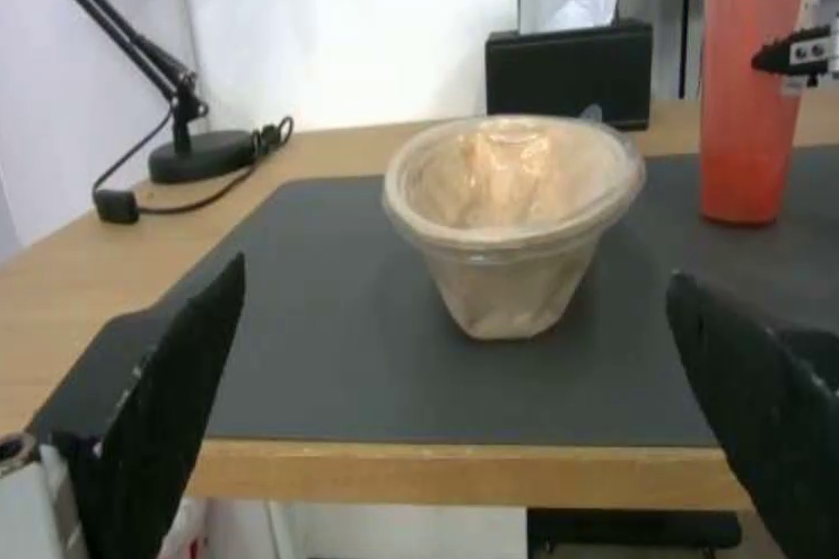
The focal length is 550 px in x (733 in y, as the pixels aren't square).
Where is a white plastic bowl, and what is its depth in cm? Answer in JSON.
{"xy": [508, 202], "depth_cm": 41.0}
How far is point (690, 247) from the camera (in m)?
0.394
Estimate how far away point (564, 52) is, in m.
0.670
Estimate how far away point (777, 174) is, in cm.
39.0
